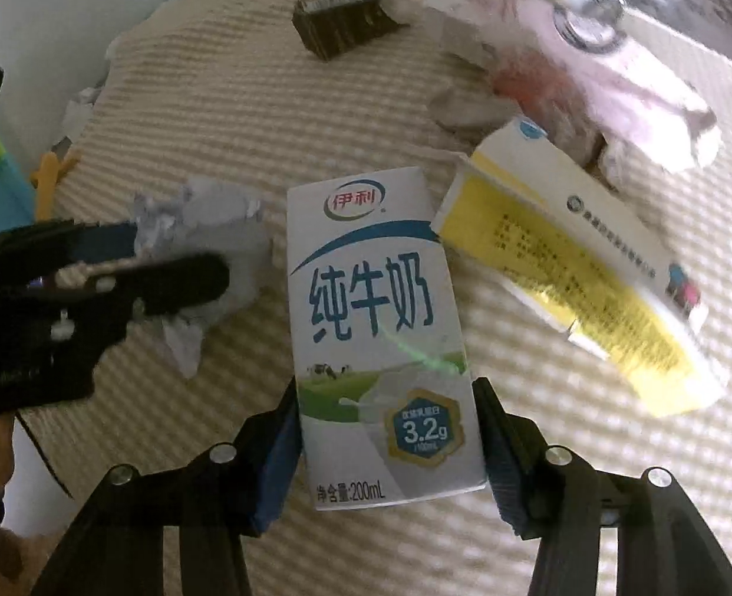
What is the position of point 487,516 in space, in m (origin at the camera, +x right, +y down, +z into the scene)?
(0.046, 0.086, 0.119)

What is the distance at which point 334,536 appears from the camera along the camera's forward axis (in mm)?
129

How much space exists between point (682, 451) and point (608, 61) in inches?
7.57

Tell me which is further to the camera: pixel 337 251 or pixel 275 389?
pixel 275 389

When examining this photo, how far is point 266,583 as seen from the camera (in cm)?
12.7

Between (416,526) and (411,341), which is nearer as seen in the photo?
(411,341)

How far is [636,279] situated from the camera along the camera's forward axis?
0.274 feet

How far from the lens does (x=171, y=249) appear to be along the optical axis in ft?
0.363

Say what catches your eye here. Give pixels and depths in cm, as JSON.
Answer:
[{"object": "white milk carton", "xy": [383, 336], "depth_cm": 10.3}]

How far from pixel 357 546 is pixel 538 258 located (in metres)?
0.132

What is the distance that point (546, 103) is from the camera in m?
0.126

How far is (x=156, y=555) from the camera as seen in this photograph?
52 mm

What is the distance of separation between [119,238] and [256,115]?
0.123 m

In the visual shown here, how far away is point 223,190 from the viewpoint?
11.1cm

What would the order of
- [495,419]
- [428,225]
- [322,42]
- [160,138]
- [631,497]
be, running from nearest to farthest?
[631,497] < [495,419] < [428,225] < [322,42] < [160,138]

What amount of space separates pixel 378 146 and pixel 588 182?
0.368 ft

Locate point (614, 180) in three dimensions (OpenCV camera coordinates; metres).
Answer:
(0.124, -0.059, 0.144)

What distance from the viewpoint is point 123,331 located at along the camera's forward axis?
93 millimetres
